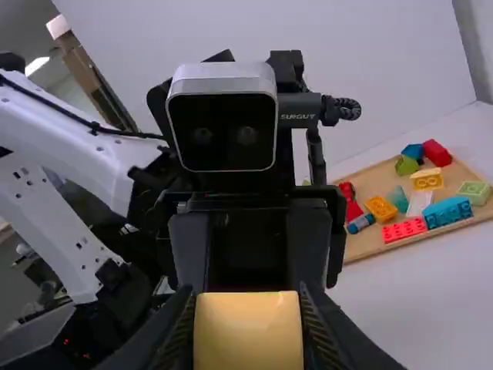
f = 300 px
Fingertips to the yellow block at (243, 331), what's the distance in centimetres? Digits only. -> 1
